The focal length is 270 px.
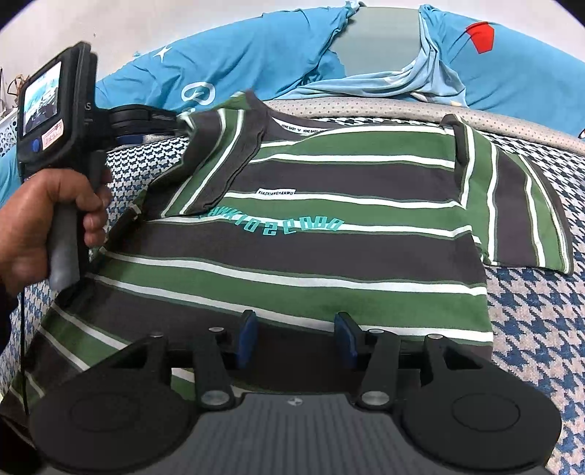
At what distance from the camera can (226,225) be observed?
23.1 centimetres

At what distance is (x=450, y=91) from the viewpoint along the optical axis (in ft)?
0.934

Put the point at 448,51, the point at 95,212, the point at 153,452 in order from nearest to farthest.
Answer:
the point at 153,452 < the point at 95,212 < the point at 448,51

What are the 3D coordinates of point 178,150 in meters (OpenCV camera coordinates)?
(-0.177, -0.159, 0.369)

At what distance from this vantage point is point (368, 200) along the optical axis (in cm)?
22.0

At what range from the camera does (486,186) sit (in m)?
0.198

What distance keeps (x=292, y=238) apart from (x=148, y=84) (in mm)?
465

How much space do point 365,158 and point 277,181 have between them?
88 millimetres

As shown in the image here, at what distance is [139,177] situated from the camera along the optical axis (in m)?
0.348

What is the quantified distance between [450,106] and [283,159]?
0.253 m

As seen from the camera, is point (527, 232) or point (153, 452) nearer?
point (153, 452)

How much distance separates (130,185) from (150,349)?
357mm

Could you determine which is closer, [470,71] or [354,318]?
[354,318]

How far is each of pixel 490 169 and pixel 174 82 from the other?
1.651 feet

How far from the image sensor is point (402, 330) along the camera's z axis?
146mm

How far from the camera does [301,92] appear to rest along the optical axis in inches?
13.75

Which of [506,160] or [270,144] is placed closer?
[506,160]

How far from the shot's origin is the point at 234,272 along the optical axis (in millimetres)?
199

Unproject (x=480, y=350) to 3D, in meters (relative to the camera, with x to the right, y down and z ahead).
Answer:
(0.108, 0.055, 0.124)

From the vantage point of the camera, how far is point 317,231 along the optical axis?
0.211 meters

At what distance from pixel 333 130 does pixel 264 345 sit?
0.216m

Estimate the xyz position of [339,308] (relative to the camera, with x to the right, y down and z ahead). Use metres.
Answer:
(0.028, 0.033, 0.166)

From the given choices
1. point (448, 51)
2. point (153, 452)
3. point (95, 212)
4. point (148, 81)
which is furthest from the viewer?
point (148, 81)
